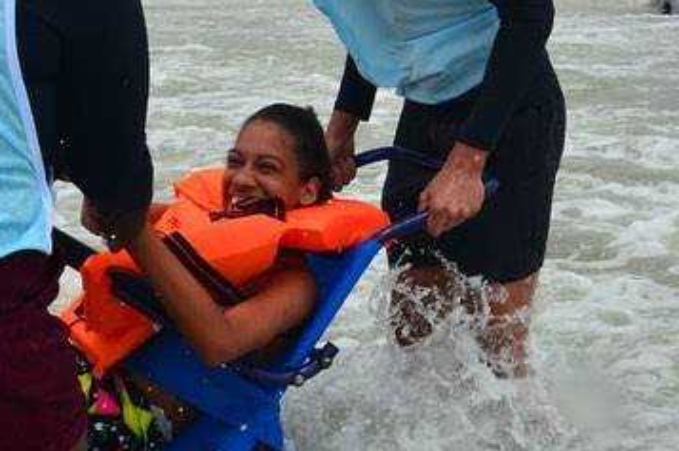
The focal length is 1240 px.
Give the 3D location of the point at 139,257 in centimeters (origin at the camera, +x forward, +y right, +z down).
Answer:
(195, -32, 5)

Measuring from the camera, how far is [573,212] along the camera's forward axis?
6.19 m

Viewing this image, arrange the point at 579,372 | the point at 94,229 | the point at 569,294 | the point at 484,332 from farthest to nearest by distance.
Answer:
the point at 569,294 > the point at 579,372 > the point at 484,332 > the point at 94,229

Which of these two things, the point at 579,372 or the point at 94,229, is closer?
the point at 94,229

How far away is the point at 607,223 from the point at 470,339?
274 cm

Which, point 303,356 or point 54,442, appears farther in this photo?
point 303,356

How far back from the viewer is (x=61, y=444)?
169 centimetres

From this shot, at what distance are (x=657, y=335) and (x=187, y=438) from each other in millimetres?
2181

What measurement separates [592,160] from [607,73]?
3.72 meters

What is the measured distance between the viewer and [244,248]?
271 centimetres

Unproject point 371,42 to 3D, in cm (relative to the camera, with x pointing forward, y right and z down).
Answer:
(321, 8, -47)

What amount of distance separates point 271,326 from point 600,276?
9.15 ft

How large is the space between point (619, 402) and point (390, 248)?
95 centimetres

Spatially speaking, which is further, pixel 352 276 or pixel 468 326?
pixel 468 326

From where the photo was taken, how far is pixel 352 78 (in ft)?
11.6

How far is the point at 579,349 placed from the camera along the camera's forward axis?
4316 mm

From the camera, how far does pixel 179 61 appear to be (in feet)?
36.9

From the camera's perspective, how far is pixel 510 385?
11.2ft

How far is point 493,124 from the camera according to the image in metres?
2.84

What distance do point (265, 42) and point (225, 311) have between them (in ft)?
34.3

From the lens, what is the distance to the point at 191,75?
10.4 m

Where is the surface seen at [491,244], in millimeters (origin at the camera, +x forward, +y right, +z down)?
(3202, 388, 49)

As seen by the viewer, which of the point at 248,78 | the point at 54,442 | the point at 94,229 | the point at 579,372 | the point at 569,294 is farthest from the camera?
the point at 248,78
